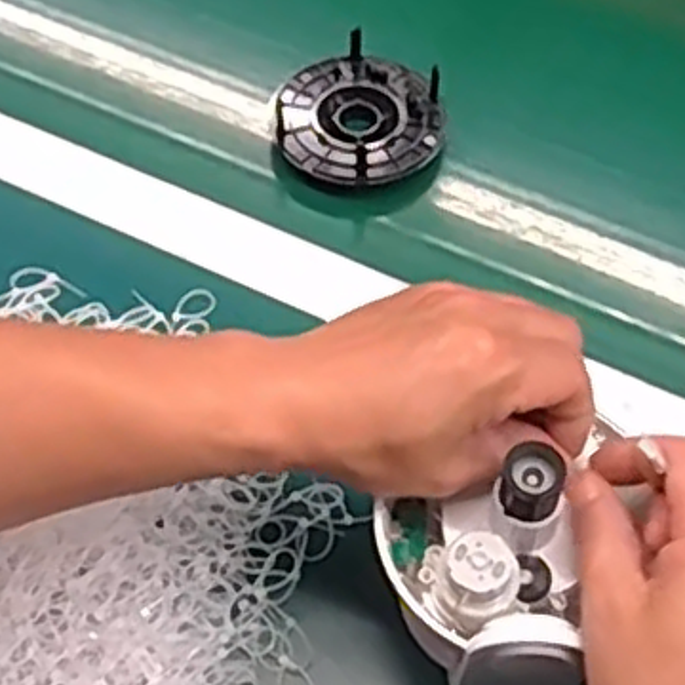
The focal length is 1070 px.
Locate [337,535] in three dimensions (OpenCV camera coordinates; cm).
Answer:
(-0.2, 8.9, 49.5)

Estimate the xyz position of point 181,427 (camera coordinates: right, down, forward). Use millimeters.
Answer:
(-57, 30, 387)

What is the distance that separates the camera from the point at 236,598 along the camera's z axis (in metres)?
0.47

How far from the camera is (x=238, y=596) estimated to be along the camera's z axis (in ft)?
1.55

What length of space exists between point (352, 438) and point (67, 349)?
4.21 inches

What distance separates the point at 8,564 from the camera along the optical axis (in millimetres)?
460

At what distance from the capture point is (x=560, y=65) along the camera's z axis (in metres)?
0.88

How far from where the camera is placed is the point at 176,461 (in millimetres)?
393

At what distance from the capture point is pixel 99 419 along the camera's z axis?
383mm

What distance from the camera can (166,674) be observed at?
444mm

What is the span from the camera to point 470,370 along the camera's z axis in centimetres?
38.1

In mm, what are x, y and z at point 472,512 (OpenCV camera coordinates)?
(52, 68, 430)

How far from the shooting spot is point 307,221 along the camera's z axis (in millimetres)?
646
